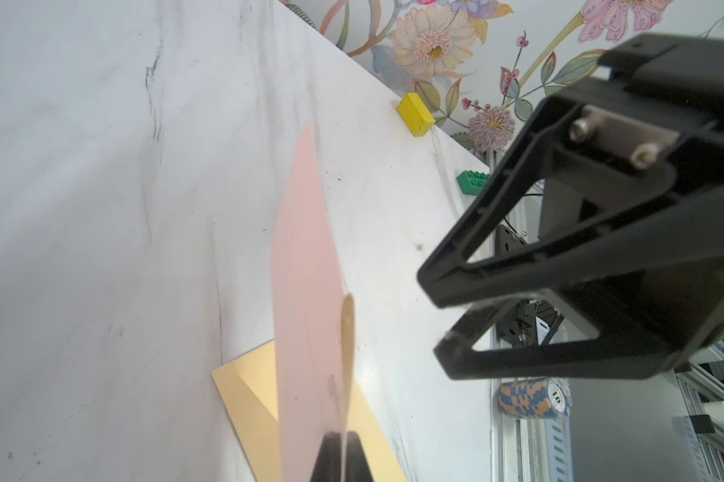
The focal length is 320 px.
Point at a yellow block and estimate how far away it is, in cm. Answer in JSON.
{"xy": [416, 113], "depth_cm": 51.8}
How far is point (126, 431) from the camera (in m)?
0.205
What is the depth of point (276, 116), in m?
0.394
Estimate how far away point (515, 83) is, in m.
0.566
